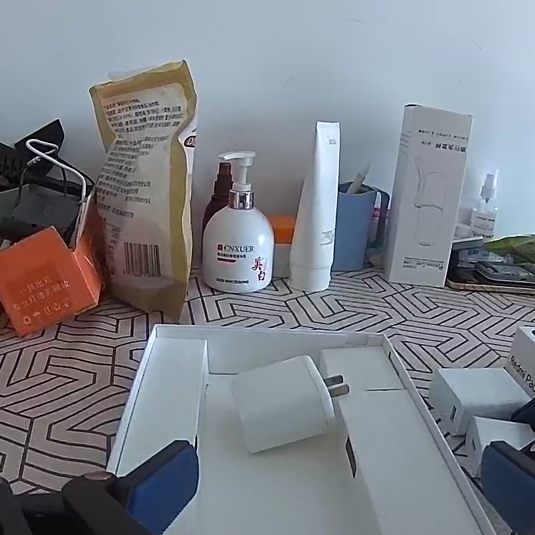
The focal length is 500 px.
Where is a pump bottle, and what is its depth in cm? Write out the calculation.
Position in the image: (238, 236)
Edges: (238, 151), (238, 291)
Size in pixels = 291 − 151 = 140 px
Physical size ≈ 14.5 cm
Depth = focal length × physical size ÷ size in pixels = 500 × 14.5 ÷ 140 = 51.8 cm
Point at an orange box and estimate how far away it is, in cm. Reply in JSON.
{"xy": [41, 281], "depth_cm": 36.0}
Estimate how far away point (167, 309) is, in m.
0.437
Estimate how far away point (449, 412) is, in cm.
33.5
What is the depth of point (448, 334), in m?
0.488
